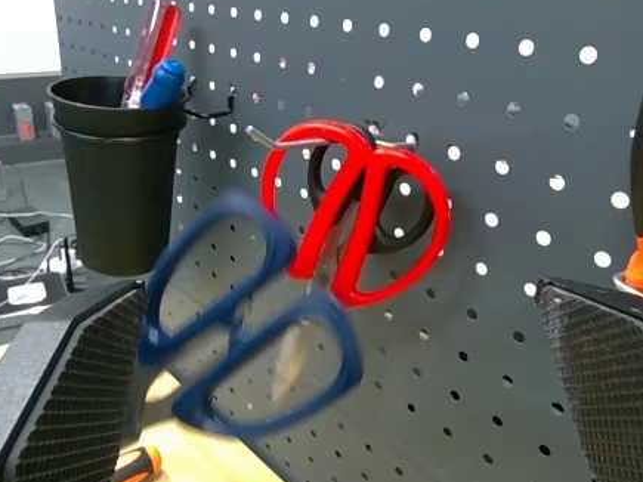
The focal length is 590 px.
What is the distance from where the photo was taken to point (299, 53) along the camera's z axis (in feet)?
1.018

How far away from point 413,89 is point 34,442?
23.1 centimetres

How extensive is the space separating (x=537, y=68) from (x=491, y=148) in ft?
0.116

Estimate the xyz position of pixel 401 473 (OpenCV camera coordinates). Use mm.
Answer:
(46, 135, 341)

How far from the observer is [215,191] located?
409mm

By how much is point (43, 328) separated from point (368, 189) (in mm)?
187

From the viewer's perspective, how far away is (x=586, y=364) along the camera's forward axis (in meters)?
0.093

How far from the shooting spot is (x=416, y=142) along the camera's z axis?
10.46 inches

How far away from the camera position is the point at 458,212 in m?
0.261

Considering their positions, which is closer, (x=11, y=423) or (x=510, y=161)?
(x=11, y=423)

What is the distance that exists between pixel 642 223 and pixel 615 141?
4.5cm

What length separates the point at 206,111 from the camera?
0.390 m

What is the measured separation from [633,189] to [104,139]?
0.257 meters

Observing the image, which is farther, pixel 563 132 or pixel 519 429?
pixel 519 429

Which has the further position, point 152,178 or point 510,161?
point 152,178

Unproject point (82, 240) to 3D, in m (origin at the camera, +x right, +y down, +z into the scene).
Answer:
(-0.155, -0.001, 0.369)

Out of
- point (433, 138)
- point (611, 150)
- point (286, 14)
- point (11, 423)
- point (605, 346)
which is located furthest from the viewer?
point (286, 14)

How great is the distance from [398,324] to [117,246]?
18.4cm

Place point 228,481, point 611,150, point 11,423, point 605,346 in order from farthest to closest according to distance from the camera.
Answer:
point 228,481 > point 611,150 > point 605,346 > point 11,423

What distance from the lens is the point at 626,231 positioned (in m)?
0.213

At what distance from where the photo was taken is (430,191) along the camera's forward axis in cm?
24.5

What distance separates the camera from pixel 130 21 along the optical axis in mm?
439

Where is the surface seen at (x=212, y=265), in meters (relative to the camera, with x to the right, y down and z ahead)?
(-0.084, 0.019, 0.442)
